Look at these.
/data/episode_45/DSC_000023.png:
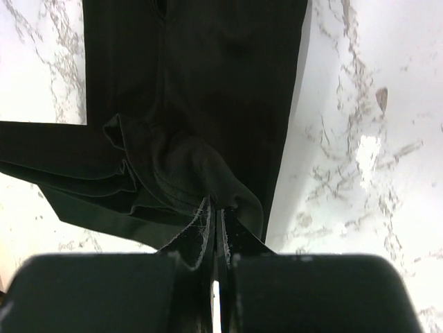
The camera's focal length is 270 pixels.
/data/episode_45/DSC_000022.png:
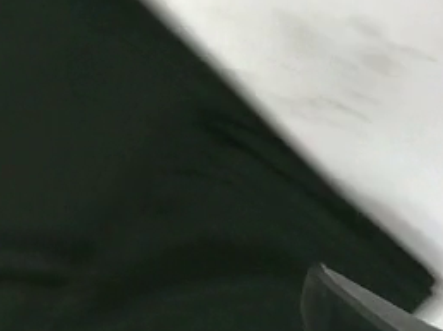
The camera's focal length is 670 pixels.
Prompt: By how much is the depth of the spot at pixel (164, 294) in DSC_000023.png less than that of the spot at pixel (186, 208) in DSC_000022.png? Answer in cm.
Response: 27.8 cm

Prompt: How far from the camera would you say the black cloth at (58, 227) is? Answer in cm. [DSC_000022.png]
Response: 32.7 cm

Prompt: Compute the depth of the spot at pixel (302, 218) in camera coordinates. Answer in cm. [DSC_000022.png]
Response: 29.6 cm

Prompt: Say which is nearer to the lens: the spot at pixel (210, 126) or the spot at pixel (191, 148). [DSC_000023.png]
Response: The spot at pixel (191, 148)

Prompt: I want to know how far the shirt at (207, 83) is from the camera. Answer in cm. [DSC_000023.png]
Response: 21.1 cm

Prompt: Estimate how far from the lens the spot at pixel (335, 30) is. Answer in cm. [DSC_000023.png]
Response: 17.8 cm

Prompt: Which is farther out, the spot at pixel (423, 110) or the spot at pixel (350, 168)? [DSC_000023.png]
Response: The spot at pixel (350, 168)

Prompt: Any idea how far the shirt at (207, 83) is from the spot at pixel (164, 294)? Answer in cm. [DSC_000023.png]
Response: 19.6 cm

